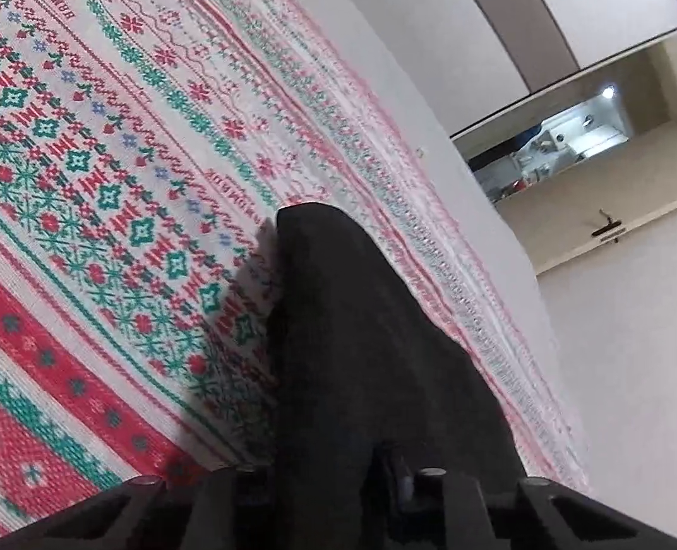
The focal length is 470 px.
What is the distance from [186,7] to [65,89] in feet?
0.60

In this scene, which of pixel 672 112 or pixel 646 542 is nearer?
pixel 646 542

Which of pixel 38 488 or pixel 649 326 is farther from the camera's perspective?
pixel 649 326

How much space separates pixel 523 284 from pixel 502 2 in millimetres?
1481

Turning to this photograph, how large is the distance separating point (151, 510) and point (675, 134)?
3555 mm

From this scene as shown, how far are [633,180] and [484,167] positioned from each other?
252.2 centimetres

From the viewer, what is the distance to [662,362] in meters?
1.69

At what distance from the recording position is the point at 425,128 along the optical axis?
111.9 cm

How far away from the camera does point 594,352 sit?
2002mm

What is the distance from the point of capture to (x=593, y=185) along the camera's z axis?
8.840 ft

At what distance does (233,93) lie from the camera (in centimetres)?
30.0

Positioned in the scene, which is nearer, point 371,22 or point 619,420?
point 619,420

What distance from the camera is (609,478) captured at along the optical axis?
150.0cm

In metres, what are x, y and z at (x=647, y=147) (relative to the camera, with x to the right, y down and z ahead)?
(2.056, -0.945, 2.634)

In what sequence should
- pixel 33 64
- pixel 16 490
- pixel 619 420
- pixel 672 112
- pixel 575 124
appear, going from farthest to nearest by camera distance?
pixel 575 124 → pixel 672 112 → pixel 619 420 → pixel 33 64 → pixel 16 490

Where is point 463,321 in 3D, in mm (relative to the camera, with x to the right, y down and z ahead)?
(146, 52, 537)

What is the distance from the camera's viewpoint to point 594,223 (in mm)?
2396

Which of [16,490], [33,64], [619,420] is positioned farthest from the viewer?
[619,420]

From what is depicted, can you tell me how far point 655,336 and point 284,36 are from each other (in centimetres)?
207.4

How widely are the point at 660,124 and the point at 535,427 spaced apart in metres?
3.25

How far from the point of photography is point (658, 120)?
2.85 metres

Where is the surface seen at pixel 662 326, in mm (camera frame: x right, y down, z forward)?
(1498, 182, 1816)

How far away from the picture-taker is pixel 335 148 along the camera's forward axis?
0.43 meters
